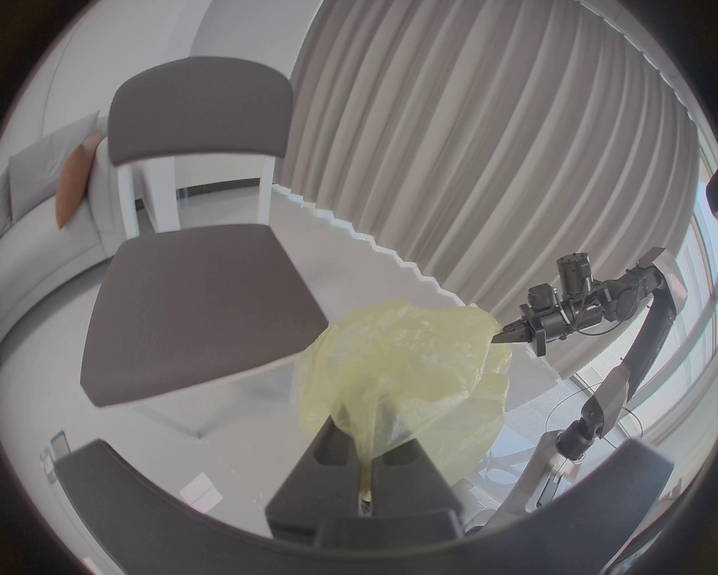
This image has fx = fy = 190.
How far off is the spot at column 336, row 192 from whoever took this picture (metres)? 1.55 meters
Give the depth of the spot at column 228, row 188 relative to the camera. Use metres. 1.51 meters
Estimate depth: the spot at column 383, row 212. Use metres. 1.41 meters
